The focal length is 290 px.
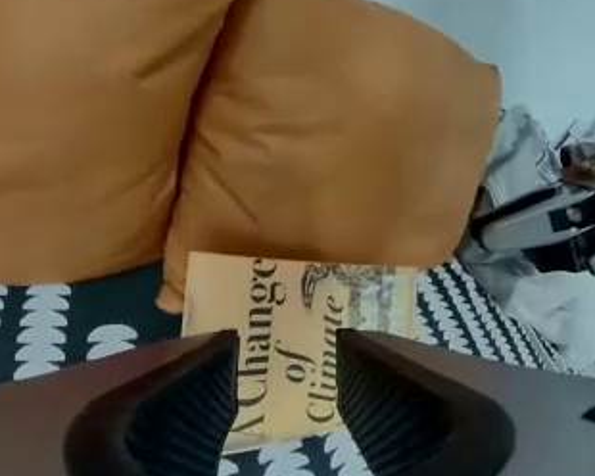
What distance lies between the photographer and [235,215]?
0.257 metres

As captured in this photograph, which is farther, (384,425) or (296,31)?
(296,31)

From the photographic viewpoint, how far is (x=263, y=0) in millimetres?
170

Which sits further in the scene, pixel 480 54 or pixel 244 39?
pixel 480 54

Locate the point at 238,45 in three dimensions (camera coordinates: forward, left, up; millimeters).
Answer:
(186, 44, 145)

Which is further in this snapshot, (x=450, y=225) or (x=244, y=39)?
(x=450, y=225)

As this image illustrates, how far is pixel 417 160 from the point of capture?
0.336 m

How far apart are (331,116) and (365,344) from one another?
0.659ft

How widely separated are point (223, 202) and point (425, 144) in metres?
0.257

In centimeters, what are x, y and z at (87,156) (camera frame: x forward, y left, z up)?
(16.1, 14.0, 5.0)

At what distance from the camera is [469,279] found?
0.607 meters

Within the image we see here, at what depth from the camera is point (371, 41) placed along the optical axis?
0.237 metres

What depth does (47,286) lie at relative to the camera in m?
0.268

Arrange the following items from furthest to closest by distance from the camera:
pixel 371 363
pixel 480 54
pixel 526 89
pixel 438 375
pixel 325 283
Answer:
pixel 526 89, pixel 480 54, pixel 325 283, pixel 371 363, pixel 438 375

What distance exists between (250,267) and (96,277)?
208 mm

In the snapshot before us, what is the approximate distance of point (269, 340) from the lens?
0.241 meters

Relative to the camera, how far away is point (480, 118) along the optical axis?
426 millimetres

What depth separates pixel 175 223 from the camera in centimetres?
28.3

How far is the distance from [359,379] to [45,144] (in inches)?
8.04

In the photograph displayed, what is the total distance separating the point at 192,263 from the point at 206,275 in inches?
0.53

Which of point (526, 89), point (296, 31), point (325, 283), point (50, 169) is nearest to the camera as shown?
point (50, 169)

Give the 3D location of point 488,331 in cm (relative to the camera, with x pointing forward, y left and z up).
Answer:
(52.1, -37.7, -19.5)

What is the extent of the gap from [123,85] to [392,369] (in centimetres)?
19.0
